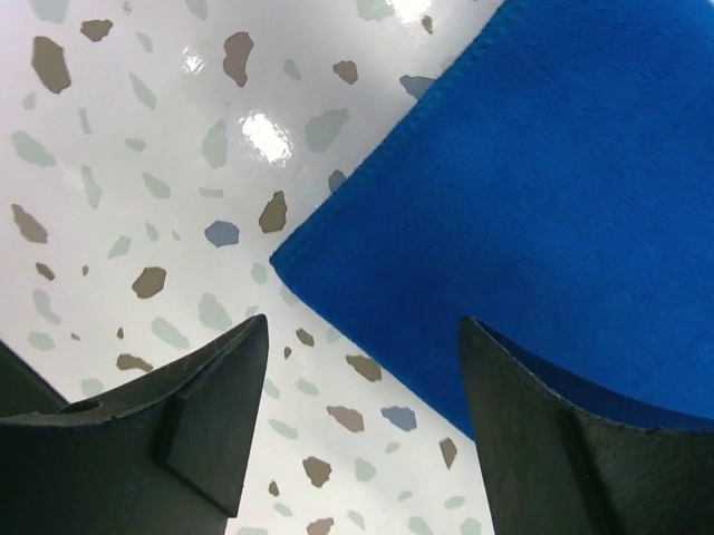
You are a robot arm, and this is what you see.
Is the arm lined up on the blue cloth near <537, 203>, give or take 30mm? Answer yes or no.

No

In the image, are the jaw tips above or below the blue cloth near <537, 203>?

Below.

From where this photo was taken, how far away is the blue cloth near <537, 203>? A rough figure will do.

Around 166mm.

